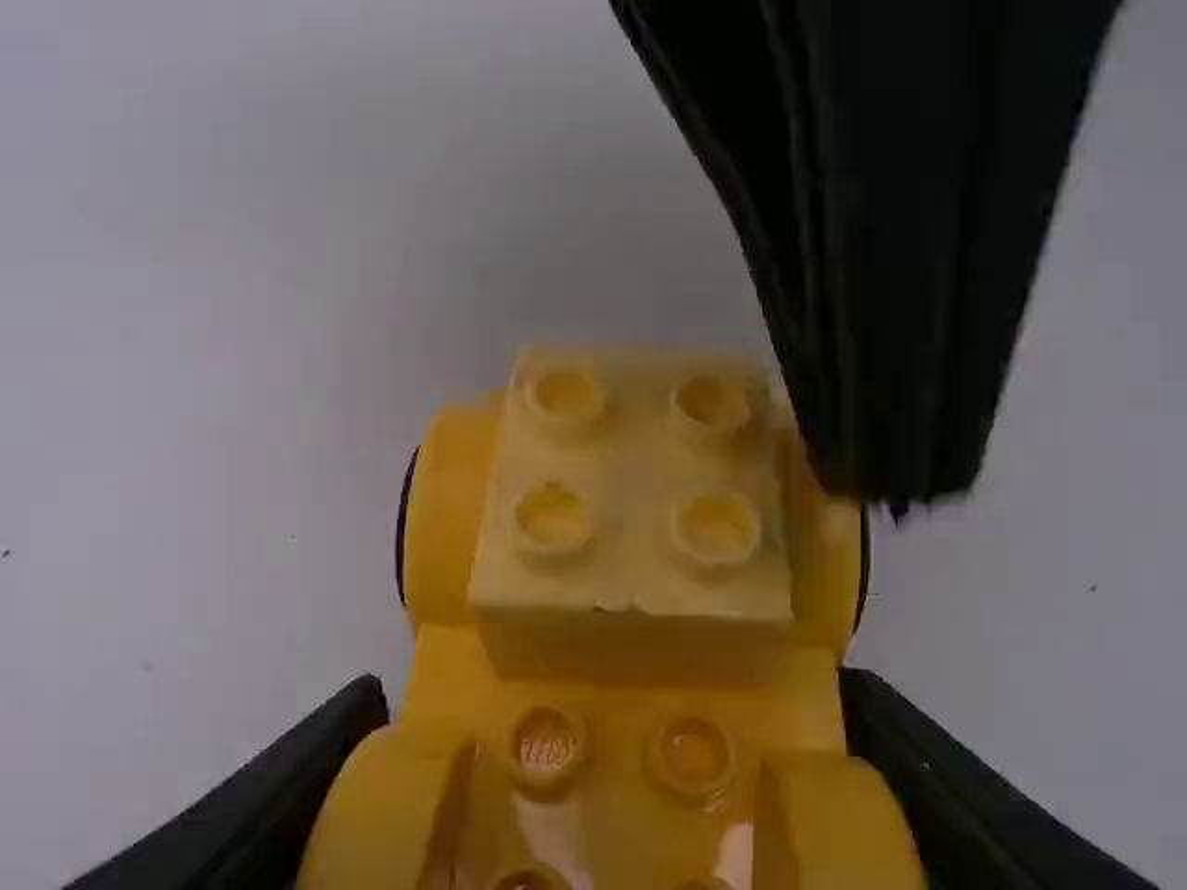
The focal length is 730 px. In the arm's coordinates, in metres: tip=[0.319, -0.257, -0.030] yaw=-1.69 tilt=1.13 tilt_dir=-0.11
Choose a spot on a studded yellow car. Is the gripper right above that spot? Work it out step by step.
Studded yellow car: pixel (620, 696)
Where the gripper would land: (613, 714)
Gap right in the image: about 0.000 m
Gap up in the image: about -0.004 m
Image right, in the arm's axes = (cos(yaw), sin(yaw)) = (cos(-1.69), sin(-1.69)) = (-0.119, -0.993)
Image up, in the arm's axes = (-sin(yaw), cos(yaw)) = (0.993, -0.119)
Move = gap right * image right + gap up * image up = 0.000 * (-0.119, -0.993) + (-0.004) * (0.993, -0.119) = (-0.004, 0.000) m
New position = tip + move = (0.319, -0.257) + (-0.004, 0.000) = (0.315, -0.257) m
Length of the move = sqrt((-0.004)^2 + 0.000^2) = 0.004 m
Lined up (within 0.02 m)? 0.004 < 0.02, so yes
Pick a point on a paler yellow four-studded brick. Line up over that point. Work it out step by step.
Paler yellow four-studded brick: pixel (631, 473)
Where the gripper would land: (613, 714)
Gap right in the image: about 0.002 m
Gap up in the image: about 0.013 m
Image right, in the arm's axes = (cos(yaw), sin(yaw)) = (cos(-1.69), sin(-1.69)) = (-0.119, -0.993)
Image up, in the arm's axes = (-sin(yaw), cos(yaw)) = (0.993, -0.119)
Move = gap right * image right + gap up * image up = 0.002 * (-0.119, -0.993) + 0.013 * (0.993, -0.119) = (0.013, -0.004) m
New position = tip + move = (0.319, -0.257) + (0.013, -0.004) = (0.332, -0.261) m
Length of the move = sqrt(0.013^2 + (-0.004)^2) = 0.014 m
Lined up before moving (within 0.02 m)? 0.014 < 0.02, so yes
